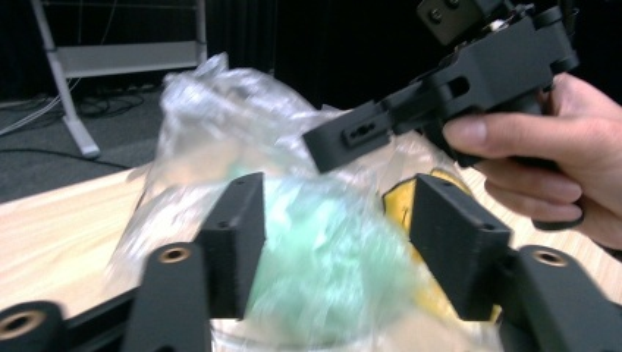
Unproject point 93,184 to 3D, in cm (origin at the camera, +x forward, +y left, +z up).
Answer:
(40.1, 27.7, -1.0)

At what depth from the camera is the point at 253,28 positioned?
2338 millimetres

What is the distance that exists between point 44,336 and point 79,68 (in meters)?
1.98

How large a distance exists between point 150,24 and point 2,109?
2.977 ft

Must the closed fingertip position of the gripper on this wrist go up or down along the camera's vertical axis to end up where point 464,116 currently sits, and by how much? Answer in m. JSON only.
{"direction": "up", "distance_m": 0.036}

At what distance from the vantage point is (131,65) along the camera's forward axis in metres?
1.73

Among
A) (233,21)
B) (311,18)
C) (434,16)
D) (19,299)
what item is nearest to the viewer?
(434,16)

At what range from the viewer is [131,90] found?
213.9 centimetres

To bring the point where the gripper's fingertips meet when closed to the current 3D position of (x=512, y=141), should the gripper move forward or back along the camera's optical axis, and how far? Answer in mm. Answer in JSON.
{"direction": "forward", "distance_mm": 35}

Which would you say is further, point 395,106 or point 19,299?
point 19,299

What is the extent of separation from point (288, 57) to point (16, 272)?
1467 millimetres

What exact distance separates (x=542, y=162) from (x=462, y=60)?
0.252 feet

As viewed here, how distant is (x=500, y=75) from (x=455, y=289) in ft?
0.34

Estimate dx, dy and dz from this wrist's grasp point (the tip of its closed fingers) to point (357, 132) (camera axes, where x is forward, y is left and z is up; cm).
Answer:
(4.5, -1.3, 2.9)

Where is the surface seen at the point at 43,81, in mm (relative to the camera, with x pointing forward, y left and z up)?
(1797, 1525, 540)

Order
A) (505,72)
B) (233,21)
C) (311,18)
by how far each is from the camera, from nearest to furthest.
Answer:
1. (505,72)
2. (311,18)
3. (233,21)

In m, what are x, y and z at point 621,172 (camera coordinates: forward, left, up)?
(0.144, -0.141, 0.002)

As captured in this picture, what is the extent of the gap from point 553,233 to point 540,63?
16.96 inches

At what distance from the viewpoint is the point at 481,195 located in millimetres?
517

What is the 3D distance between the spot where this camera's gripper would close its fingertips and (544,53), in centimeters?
11.4

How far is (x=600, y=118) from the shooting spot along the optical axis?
0.474 feet

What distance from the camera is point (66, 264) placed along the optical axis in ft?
1.00

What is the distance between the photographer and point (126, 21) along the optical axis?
5.945 feet

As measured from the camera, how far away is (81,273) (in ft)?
0.99

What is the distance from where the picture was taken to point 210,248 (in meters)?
0.07

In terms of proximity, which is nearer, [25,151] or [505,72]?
[505,72]

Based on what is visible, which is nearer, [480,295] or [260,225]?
[480,295]
